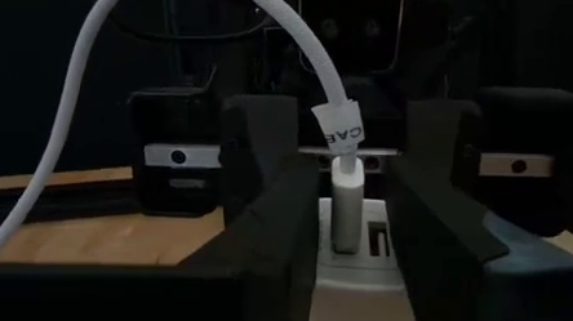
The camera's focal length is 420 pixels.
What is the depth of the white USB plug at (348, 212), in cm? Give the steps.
True size ~ 2.4 cm
Edges: (348, 156), (348, 253)
Size in the image = 253 - 156 = 97 px
Distance from the camera = focal length * true size / size in the image = 420 * 2.4 / 97 = 10.4 cm
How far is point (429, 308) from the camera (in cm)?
7.6
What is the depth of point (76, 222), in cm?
46.3
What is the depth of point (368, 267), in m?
0.098
